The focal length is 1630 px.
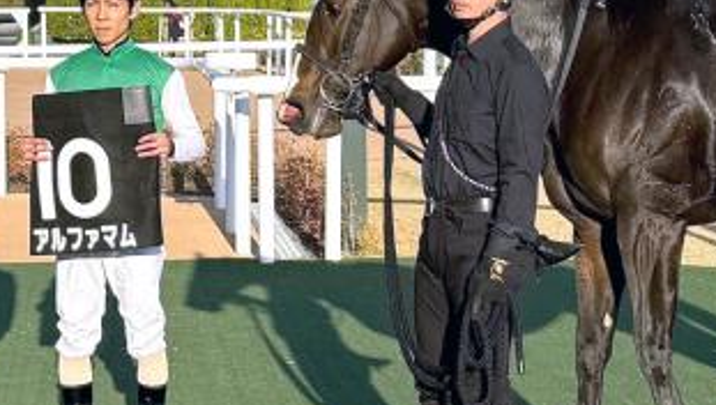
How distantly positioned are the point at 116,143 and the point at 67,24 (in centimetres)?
2848

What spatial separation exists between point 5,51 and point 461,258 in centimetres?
1161

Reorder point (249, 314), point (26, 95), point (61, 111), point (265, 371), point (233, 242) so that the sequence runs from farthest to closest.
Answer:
point (26, 95) > point (233, 242) > point (249, 314) > point (265, 371) > point (61, 111)

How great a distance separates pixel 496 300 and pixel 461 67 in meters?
0.61

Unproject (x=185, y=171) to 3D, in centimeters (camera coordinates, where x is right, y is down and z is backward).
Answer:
(-138, -25, -1320)

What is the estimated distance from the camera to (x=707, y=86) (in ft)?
15.3

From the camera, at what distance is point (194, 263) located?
9.36 meters

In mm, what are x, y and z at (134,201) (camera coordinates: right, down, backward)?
(-666, -4, -4952)

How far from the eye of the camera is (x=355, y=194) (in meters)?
10.5

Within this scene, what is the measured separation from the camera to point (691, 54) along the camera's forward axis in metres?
4.69

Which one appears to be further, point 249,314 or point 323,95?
point 249,314

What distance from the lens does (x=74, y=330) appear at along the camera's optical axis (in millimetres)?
5036

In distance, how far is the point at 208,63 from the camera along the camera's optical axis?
11.4 metres

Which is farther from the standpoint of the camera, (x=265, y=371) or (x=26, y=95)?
(x=26, y=95)

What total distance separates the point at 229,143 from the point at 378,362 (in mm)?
4261

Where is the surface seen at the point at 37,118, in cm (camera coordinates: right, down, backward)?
(-96, -25, -498)

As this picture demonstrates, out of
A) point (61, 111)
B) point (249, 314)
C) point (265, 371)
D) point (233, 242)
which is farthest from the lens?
point (233, 242)

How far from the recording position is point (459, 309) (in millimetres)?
4264

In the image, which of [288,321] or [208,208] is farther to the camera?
[208,208]

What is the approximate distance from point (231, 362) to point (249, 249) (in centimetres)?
287

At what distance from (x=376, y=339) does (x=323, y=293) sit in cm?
114

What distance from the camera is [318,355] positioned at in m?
6.87

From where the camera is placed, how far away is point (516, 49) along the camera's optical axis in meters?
4.17
